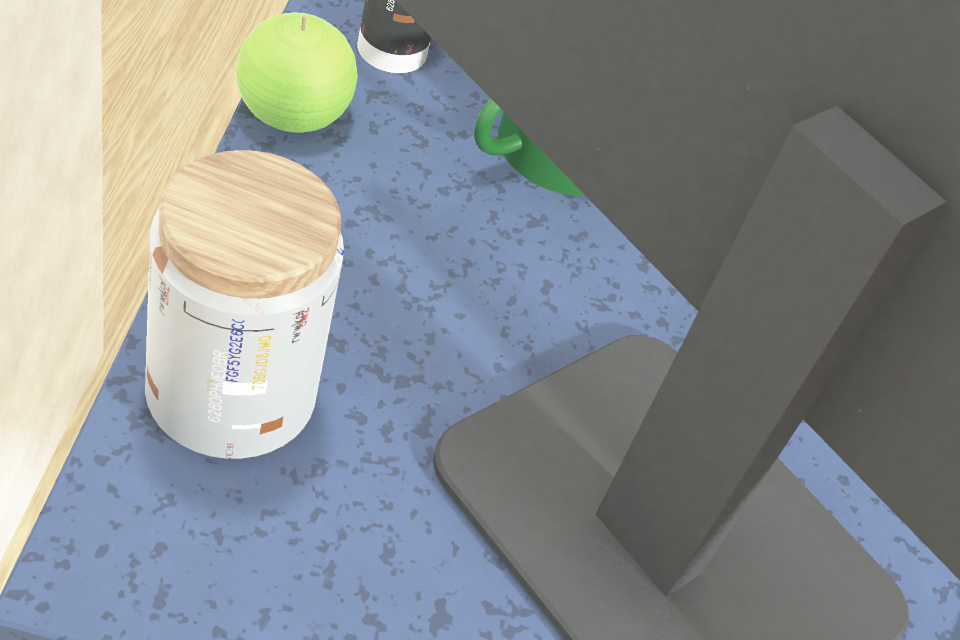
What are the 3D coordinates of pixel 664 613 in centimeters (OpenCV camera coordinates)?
(9.0, 14.4, 67.1)

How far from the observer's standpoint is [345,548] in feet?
2.196

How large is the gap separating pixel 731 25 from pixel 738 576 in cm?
29.2

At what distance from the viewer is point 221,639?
626 millimetres

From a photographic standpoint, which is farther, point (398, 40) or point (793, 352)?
point (398, 40)

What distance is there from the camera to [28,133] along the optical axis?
46.06 inches

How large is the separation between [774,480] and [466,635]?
19.6 cm

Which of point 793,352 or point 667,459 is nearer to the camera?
point 793,352

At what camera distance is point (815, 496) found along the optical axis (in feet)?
2.457

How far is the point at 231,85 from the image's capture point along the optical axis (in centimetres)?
201.1

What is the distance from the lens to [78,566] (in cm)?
63.5

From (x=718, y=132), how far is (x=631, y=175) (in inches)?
2.47

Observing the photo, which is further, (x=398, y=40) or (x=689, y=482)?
(x=398, y=40)

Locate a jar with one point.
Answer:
(240, 301)

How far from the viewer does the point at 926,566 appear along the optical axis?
73.4 centimetres

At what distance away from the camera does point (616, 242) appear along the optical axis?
0.843 metres

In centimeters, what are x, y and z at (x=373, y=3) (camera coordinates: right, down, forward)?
(-6.7, -20.1, 86.9)

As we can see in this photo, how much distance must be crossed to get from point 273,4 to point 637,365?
1529 millimetres
